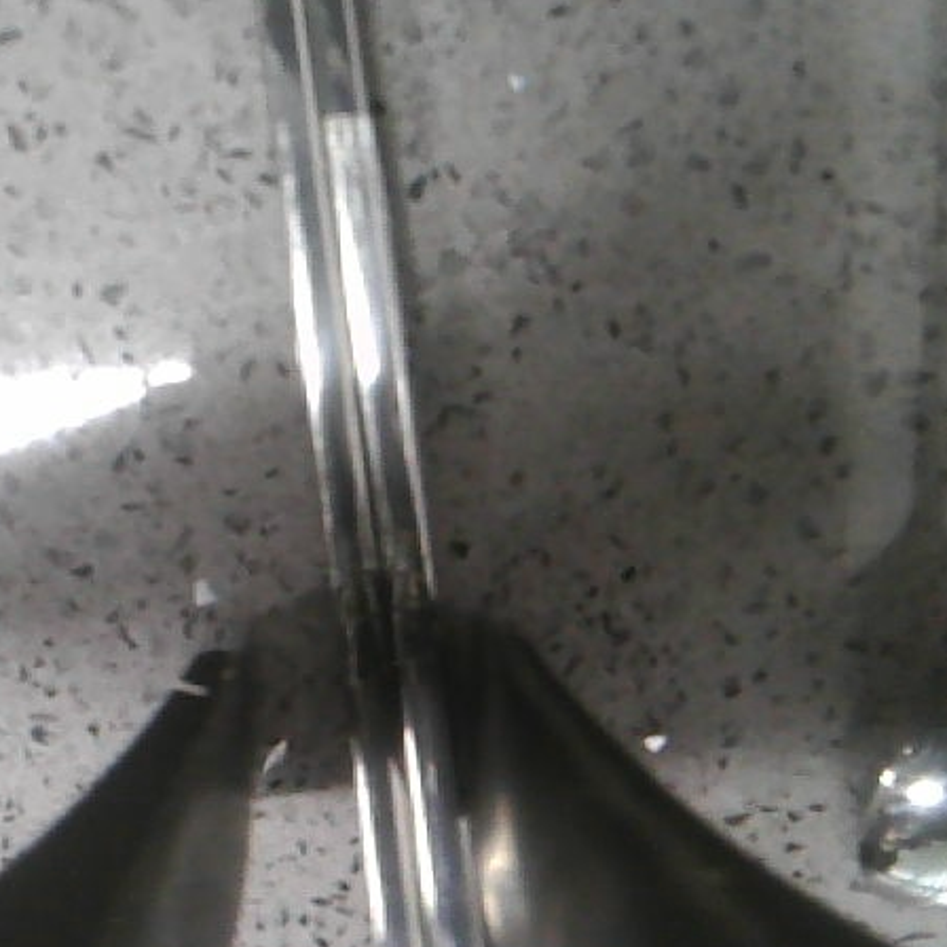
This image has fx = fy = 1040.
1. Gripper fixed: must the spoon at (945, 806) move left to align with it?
yes
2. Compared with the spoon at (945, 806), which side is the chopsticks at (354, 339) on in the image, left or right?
left
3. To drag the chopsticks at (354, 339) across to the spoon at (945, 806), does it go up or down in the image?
down
